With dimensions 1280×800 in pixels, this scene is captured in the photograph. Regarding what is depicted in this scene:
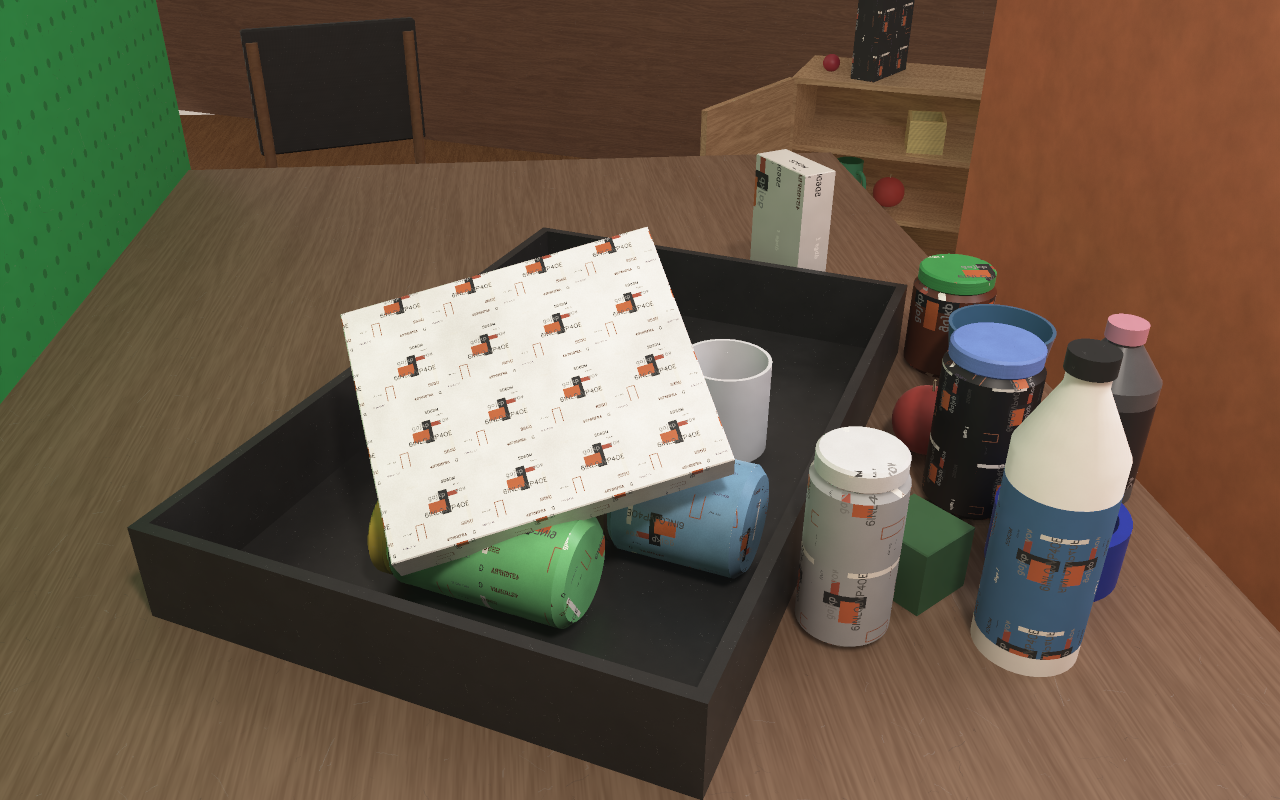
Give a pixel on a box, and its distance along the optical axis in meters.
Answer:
(530, 400), 0.709 meters

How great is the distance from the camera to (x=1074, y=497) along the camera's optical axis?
0.616 metres

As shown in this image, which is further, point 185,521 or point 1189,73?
point 1189,73

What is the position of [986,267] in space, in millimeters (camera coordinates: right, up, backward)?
(330, 126, -1010)

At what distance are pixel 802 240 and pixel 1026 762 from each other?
1.923 ft

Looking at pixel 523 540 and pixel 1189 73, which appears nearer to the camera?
pixel 523 540

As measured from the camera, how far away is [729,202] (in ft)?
4.837

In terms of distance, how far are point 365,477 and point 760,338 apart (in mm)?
437

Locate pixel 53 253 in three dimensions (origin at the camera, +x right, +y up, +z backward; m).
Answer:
(-0.611, 0.153, -1.105)

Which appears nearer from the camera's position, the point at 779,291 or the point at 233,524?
the point at 233,524

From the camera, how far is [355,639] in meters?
0.653

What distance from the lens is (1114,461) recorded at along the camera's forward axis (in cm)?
61.1

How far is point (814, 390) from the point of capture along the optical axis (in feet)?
3.298

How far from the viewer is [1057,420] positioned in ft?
2.018

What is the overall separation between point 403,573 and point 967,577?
0.400 meters

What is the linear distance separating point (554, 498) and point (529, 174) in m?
0.988

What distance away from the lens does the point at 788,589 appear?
73.3cm

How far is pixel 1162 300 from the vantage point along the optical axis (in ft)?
4.054
